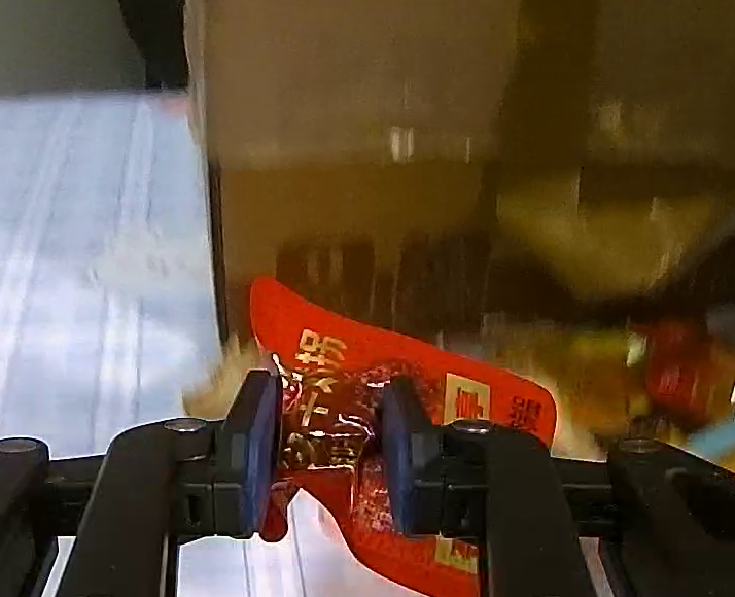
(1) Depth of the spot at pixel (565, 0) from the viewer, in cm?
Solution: 21.2
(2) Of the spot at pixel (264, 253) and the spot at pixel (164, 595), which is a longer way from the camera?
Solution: spot at pixel (264, 253)
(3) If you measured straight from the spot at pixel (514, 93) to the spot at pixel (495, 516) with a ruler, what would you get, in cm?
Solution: 17.3
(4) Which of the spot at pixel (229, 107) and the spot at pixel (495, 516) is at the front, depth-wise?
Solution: spot at pixel (495, 516)
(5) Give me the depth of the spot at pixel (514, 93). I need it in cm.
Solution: 22.9
